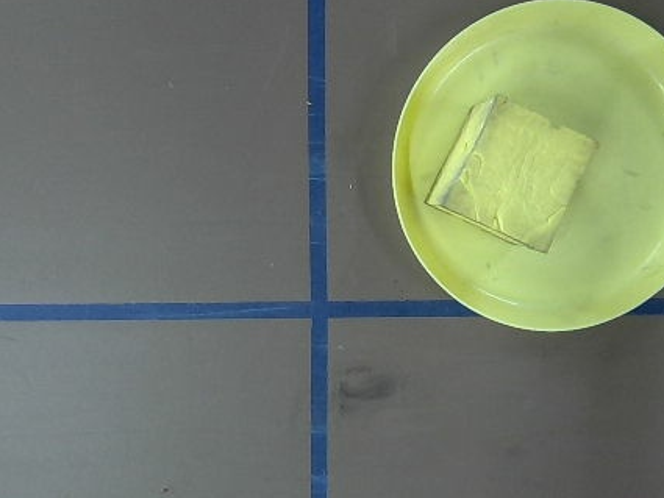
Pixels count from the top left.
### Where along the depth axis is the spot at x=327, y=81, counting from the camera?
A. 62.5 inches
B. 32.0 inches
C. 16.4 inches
C

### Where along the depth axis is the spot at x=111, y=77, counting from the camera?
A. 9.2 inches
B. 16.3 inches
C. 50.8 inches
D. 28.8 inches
B

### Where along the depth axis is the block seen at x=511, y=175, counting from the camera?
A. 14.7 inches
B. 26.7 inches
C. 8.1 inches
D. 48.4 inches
A

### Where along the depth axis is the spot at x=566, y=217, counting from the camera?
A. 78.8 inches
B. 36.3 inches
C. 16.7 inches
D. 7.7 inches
C

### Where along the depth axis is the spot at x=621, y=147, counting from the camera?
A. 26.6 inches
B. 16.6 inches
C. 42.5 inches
B

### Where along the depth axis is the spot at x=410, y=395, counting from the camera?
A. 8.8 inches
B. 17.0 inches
B

